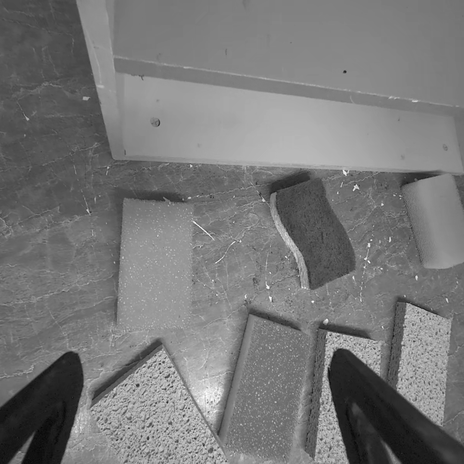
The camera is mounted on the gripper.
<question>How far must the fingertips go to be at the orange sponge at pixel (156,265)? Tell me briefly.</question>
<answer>Measured at the fingertips, my distance to the orange sponge at pixel (156,265) is 160 millimeters.</answer>
